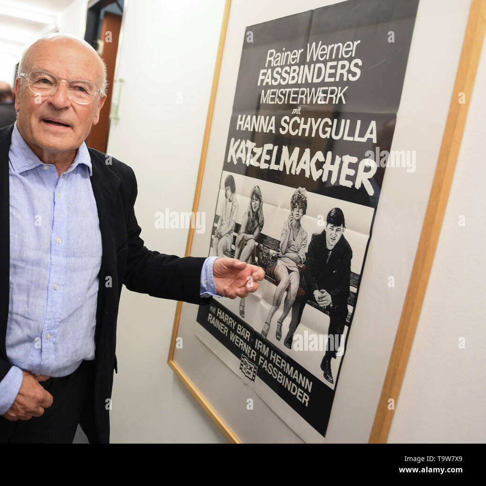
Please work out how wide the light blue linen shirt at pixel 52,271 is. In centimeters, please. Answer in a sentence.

From the image, the width of the light blue linen shirt at pixel 52,271 is estimated at 46.6 cm.

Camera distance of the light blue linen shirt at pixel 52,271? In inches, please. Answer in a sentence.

The camera is separated from the light blue linen shirt at pixel 52,271 by 44.3 in.

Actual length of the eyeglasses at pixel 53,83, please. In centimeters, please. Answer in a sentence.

The physical length of the eyeglasses at pixel 53,83 comes to roughly 14.1 cm.

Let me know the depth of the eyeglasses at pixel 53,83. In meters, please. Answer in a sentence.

The eyeglasses at pixel 53,83 sits 1.119 m from the camera.

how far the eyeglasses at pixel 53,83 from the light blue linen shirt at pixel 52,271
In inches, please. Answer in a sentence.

A straight line from the eyeglasses at pixel 53,83 to the light blue linen shirt at pixel 52,271 would be 12.2 in long.

